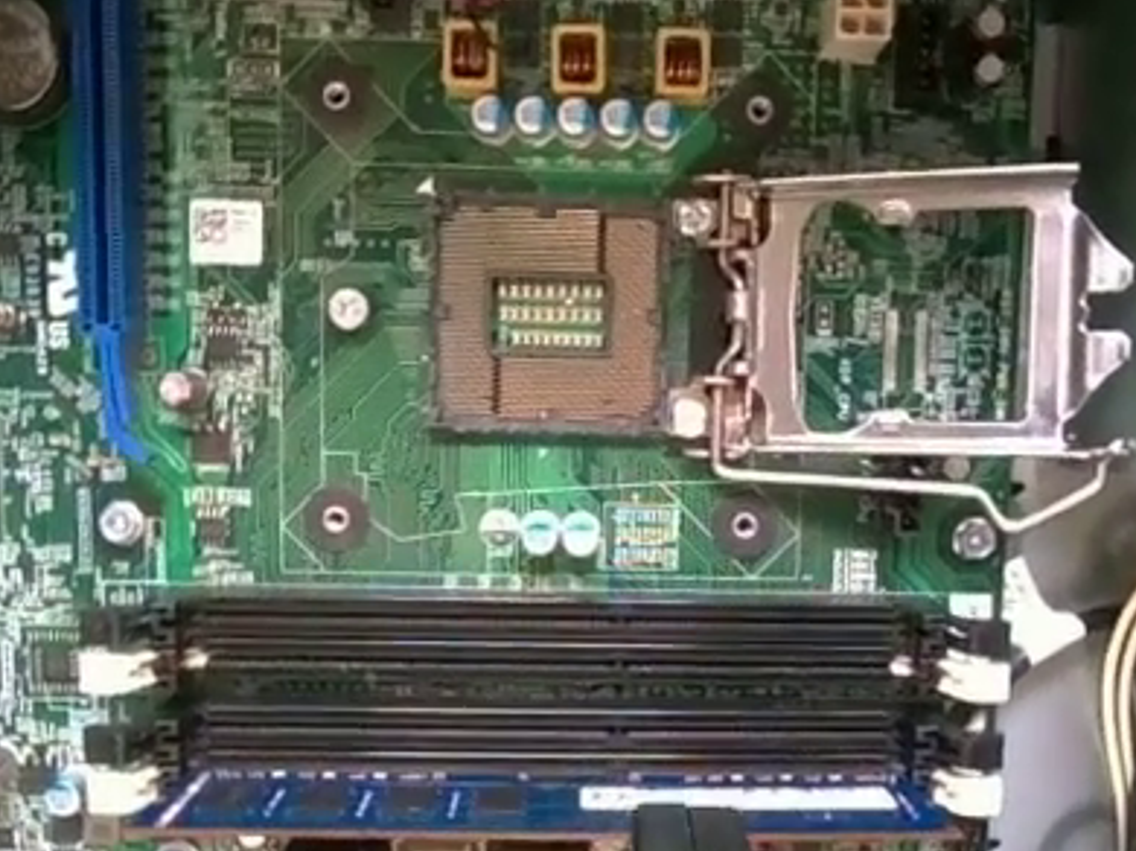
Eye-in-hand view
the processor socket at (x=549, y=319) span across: 4 cm
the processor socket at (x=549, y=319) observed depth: 21 cm
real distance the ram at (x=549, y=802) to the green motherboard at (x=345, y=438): 8 cm
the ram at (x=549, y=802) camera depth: 20 cm
